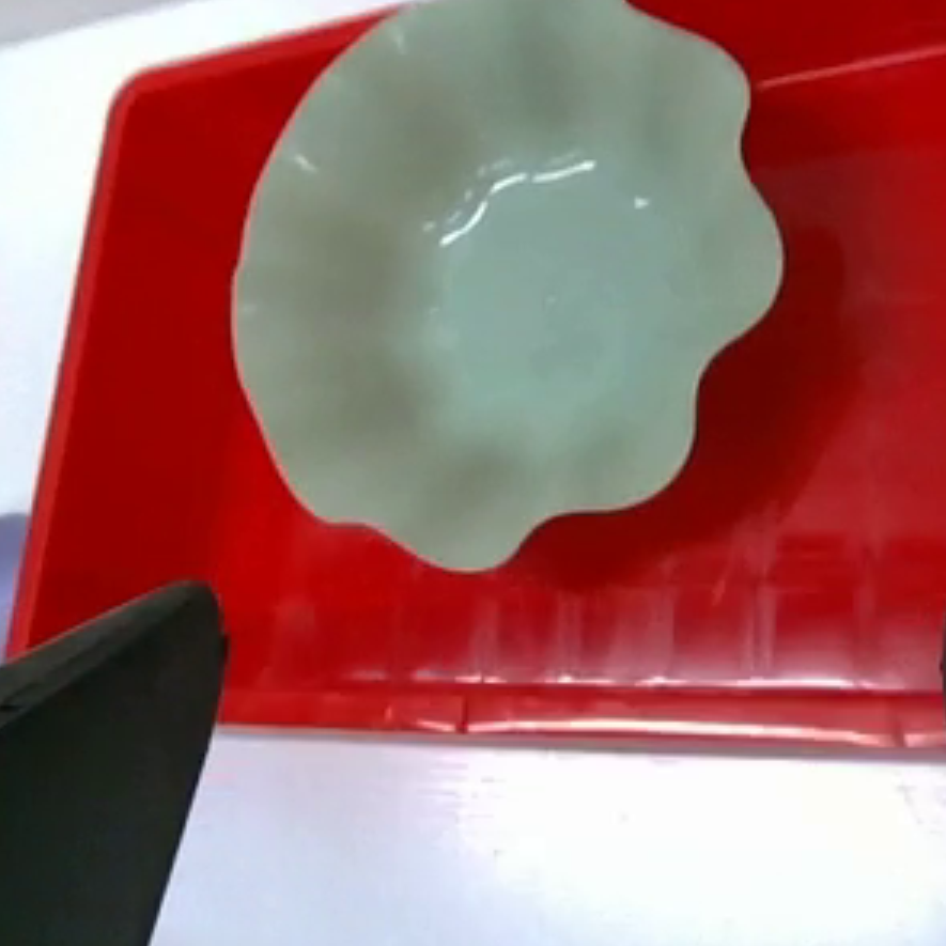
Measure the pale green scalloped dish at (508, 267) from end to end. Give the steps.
Actual span: about 21.4 cm
Edges: (359, 524), (640, 12)
Apparent span = sqrt((640 - 359)^2 + (524 - 12)^2) = 584 px
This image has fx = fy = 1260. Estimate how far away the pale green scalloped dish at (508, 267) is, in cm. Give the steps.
Depth = focal length * actual span / apparent span = 1260 * 21.4 / 584 = 46.2 cm
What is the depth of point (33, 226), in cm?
68.8
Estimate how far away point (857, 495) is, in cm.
45.2
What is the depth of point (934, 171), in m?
0.47
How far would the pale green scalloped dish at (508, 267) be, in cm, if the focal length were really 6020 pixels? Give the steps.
Depth = focal length * actual span / apparent span = 6020 * 21.4 / 584 = 220.6 cm
